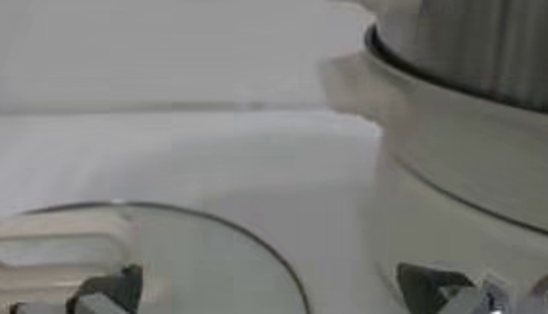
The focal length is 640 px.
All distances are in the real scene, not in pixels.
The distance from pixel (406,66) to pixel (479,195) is 7 centimeters.
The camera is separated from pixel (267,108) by 71 centimeters.
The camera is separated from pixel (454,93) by 29 centimeters.
